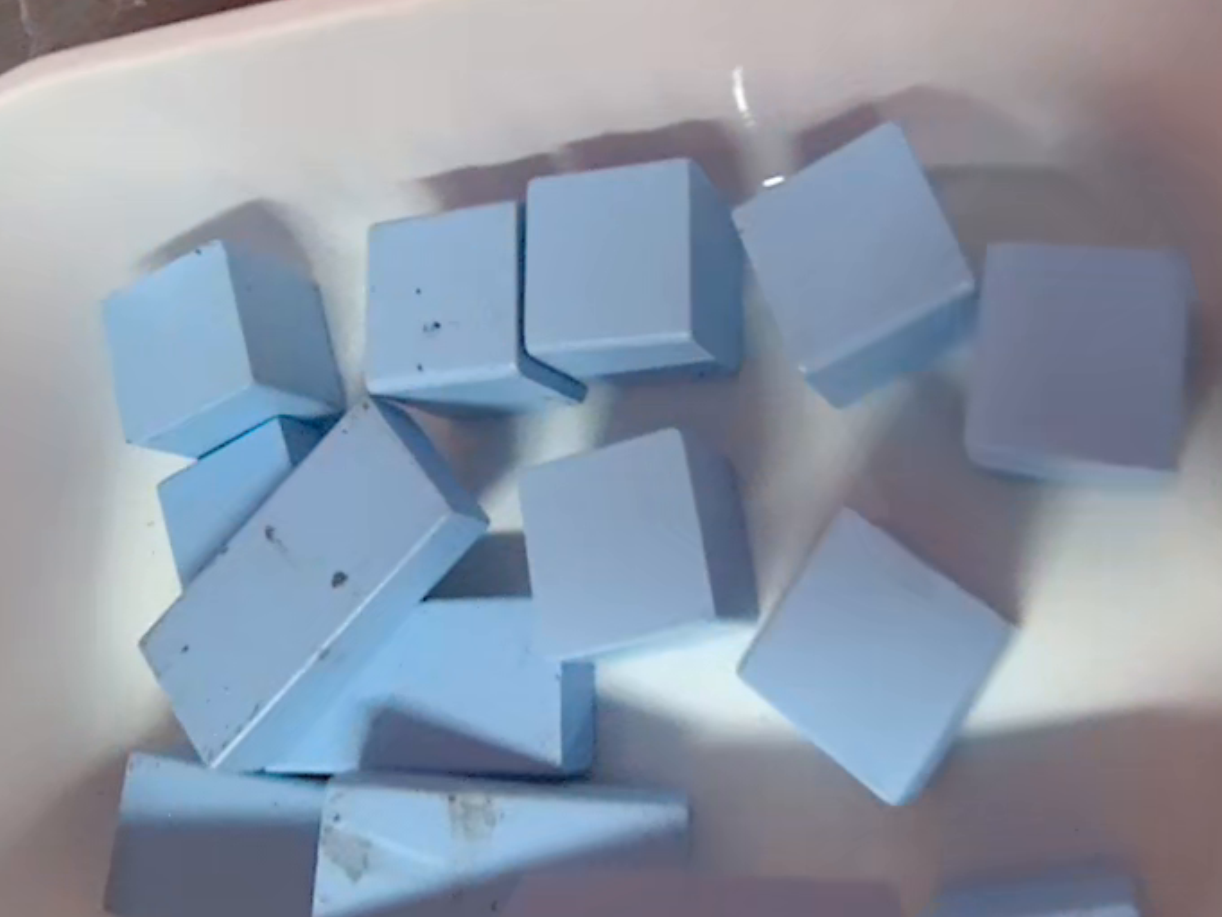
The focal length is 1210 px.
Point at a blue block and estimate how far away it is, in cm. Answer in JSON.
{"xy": [872, 657], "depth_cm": 17.7}
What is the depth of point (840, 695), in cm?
17.8
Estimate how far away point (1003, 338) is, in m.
0.18
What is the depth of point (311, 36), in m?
0.20
